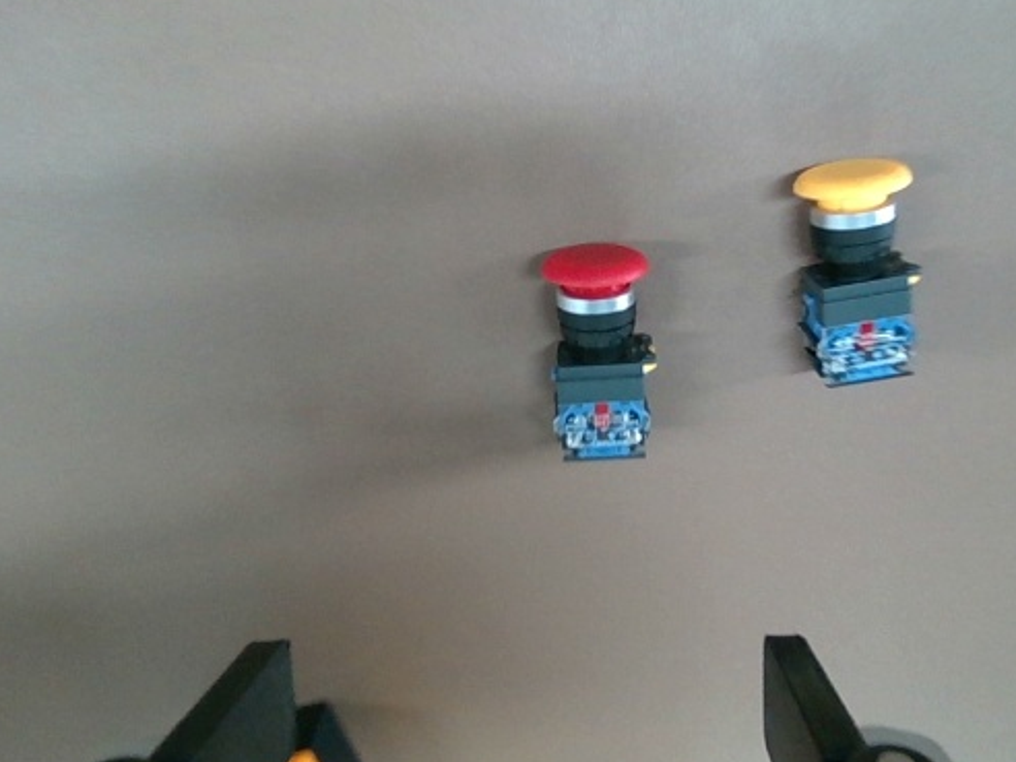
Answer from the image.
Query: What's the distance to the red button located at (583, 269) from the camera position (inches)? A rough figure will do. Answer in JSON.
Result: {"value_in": 11}
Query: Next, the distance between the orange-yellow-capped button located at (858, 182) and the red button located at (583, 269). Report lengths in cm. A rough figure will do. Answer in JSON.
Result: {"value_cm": 10}
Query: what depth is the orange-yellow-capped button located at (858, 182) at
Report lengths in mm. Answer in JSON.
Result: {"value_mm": 266}
